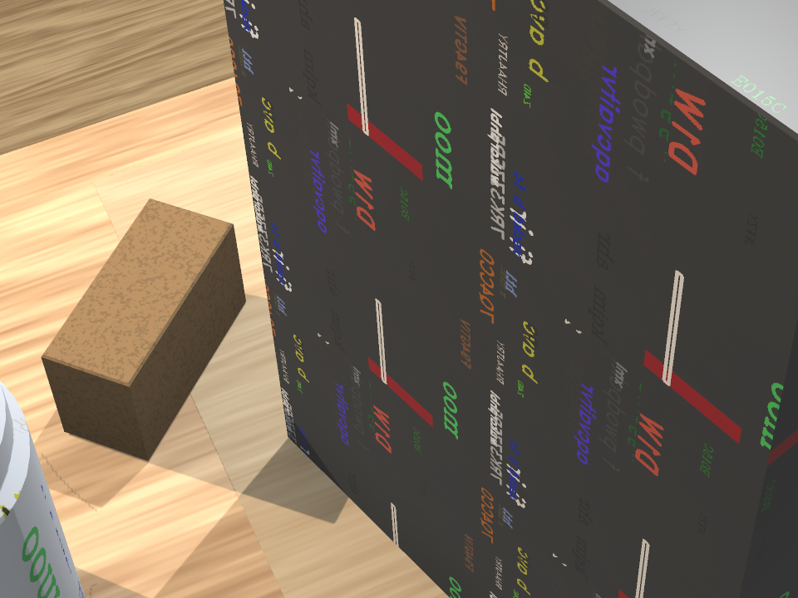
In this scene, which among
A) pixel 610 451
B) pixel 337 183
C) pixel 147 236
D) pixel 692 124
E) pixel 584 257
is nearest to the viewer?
pixel 692 124

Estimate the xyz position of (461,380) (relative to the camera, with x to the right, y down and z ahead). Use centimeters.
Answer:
(1.8, 2.3, 51.7)

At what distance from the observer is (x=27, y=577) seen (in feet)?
1.793

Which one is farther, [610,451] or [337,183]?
[337,183]

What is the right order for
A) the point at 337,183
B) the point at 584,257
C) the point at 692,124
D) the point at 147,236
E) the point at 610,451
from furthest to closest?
the point at 147,236 > the point at 337,183 > the point at 610,451 > the point at 584,257 > the point at 692,124

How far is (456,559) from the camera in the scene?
0.597 m

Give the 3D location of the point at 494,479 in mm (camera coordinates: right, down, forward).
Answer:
(28, 53, 537)

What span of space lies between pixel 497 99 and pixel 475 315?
86mm

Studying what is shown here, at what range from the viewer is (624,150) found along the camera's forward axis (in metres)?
0.385

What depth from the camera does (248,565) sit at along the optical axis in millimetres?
635

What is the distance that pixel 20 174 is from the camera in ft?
2.483

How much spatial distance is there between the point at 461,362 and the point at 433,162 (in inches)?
2.91

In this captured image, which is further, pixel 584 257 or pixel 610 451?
pixel 610 451

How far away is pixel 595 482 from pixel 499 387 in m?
0.038

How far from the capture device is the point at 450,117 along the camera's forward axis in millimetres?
438

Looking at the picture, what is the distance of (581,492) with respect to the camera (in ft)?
1.620

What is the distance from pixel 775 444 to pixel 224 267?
0.313m

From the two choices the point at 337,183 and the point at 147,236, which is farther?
the point at 147,236

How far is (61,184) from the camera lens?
2.468ft

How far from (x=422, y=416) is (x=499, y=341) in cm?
7.7

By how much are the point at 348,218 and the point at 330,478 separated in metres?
0.163

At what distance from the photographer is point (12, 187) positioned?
2.469ft

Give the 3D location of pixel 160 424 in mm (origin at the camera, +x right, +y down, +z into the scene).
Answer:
(-86, 45, 663)
